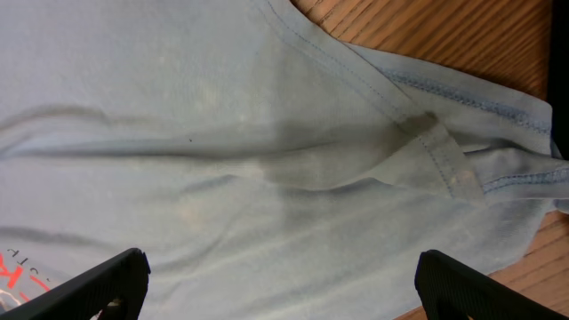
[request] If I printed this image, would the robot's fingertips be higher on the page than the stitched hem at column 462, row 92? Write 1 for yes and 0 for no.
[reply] 0
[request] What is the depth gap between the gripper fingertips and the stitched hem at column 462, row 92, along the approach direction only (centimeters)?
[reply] 8.3
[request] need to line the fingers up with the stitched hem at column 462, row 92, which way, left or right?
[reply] right
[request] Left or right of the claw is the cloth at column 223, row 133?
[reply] left
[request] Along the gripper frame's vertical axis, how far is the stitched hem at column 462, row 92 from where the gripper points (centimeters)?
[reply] 4.0 up
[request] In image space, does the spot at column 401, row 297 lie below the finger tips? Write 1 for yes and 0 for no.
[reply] 1
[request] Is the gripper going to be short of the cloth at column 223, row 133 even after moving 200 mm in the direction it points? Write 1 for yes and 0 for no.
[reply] 0
